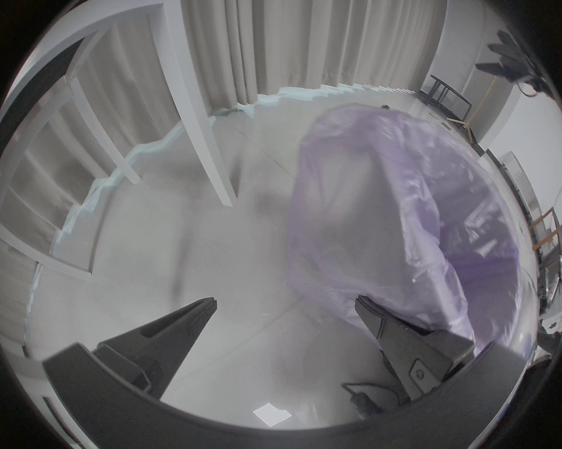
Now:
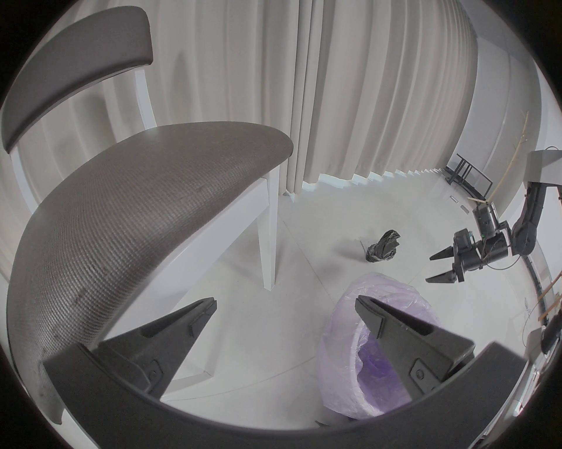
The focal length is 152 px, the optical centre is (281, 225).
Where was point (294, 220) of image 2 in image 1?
[254, 129]
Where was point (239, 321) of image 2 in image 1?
[197, 258]
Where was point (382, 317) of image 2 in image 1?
on the gripper
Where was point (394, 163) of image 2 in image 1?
[363, 74]
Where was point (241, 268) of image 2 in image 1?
[192, 192]
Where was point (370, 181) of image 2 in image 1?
[341, 93]
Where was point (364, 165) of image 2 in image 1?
[331, 73]
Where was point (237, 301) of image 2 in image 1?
[191, 233]
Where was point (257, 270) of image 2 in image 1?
[212, 188]
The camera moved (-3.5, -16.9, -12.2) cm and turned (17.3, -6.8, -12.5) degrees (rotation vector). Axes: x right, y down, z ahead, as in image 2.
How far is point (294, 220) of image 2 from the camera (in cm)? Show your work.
Match in image 1: (254, 129)
Lens distortion: too large to triangulate
Estimated depth ~ 69.2 cm
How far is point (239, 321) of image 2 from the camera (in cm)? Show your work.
Match in image 1: (197, 258)
Lens distortion: too large to triangulate
Estimated depth ~ 39.7 cm
